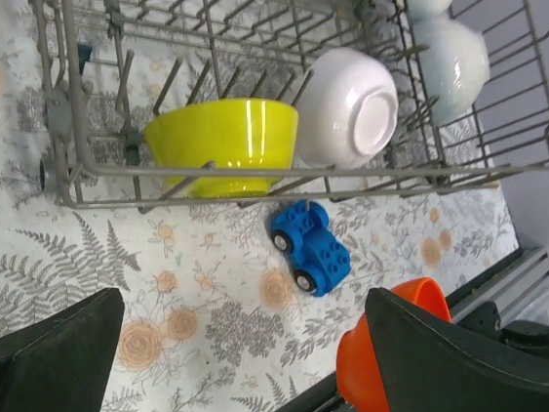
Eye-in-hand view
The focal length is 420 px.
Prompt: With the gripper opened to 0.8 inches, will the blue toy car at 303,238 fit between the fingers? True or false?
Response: false

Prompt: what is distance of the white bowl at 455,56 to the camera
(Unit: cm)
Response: about 43.9 centimeters

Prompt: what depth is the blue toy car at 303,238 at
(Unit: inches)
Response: about 16.7 inches

